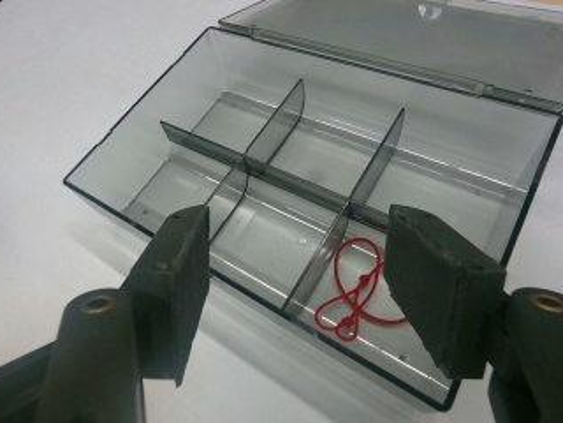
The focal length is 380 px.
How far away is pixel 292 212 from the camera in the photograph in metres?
0.198

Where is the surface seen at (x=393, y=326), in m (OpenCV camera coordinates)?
(0.047, 0.049, 0.164)

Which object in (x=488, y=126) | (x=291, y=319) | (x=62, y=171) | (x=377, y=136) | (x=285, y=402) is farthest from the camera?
(x=62, y=171)

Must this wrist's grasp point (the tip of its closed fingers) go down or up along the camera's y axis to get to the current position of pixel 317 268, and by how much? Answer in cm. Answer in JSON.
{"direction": "down", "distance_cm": 1.8}

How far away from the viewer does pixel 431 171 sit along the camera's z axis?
0.198 meters

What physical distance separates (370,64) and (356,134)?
0.140 feet

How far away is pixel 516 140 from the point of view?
0.176 m

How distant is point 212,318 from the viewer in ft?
0.586

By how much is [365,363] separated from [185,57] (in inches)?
7.04

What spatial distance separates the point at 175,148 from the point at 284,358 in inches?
5.43

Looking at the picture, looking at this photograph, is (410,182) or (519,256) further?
(410,182)

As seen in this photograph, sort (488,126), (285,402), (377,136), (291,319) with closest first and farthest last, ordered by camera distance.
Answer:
(291,319), (285,402), (488,126), (377,136)

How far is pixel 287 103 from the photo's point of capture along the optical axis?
0.208m

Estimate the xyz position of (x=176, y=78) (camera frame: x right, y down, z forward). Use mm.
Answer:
(-59, -74, 211)

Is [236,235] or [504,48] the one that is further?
[504,48]

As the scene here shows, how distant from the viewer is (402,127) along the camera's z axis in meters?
0.200

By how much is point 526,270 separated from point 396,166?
0.246 feet

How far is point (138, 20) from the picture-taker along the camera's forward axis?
31.7 cm

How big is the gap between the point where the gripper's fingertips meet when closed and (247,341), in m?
0.080

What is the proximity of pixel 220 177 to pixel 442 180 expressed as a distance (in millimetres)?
118

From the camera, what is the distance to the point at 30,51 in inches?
12.66

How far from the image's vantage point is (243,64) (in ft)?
0.759

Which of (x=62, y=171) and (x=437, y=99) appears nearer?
(x=437, y=99)

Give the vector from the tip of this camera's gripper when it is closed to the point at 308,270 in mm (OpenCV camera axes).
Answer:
(7, 17, 43)

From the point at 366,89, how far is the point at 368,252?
8.3cm

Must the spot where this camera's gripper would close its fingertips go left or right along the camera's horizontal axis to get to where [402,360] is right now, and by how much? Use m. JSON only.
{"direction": "right", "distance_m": 0.045}

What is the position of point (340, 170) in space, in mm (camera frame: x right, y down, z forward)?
(31, -22, 208)
